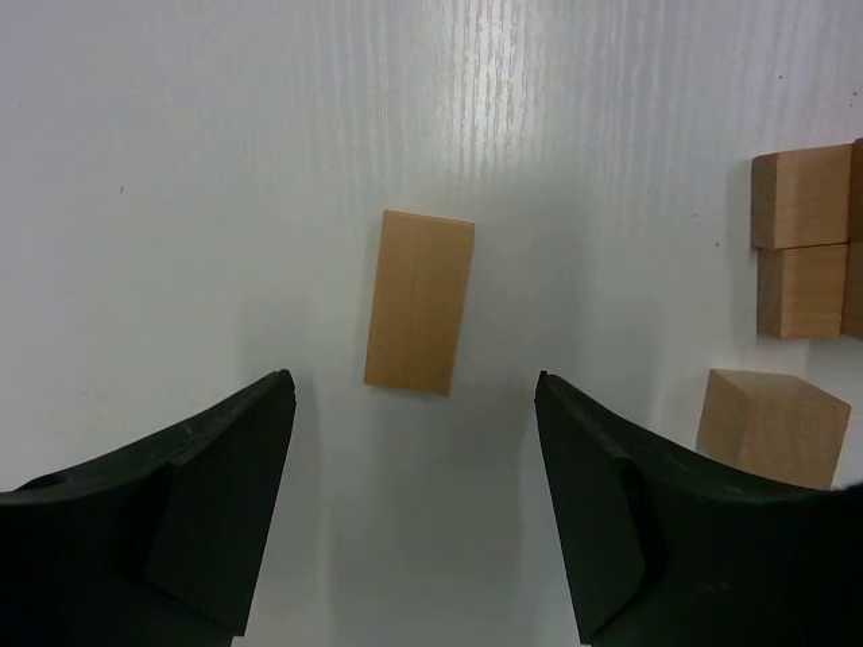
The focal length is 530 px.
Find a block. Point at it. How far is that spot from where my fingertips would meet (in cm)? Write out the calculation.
Where the fingertips would meet: pixel (412, 390), depth: about 14.9 cm
Block: pixel (424, 256), depth: about 14.4 cm
Forward = object depth - fingertip depth = 14.4 - 14.9 = -0.5 cm
Right of the fingertips: about 0.3 cm
Down from the fingertips: about -3.7 cm
Total distance = sqrt(forward^2 + right^2 + down^2) = sqrt((-0.5)^2 + 0.3^2 + (-3.7)^2) = 3.7 cm
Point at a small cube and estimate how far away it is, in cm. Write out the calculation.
Position in the image: (801, 282)
Edges: (802, 248), (802, 337)
Size in pixels = 337 - 248 = 89 px
Physical size: about 2.4 cm
Depth = focal length * physical size / size in pixels = 530 * 2.4 / 89 = 14.3 cm
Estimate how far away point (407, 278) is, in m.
0.145
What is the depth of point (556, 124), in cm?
14.5
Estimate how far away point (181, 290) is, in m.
0.164
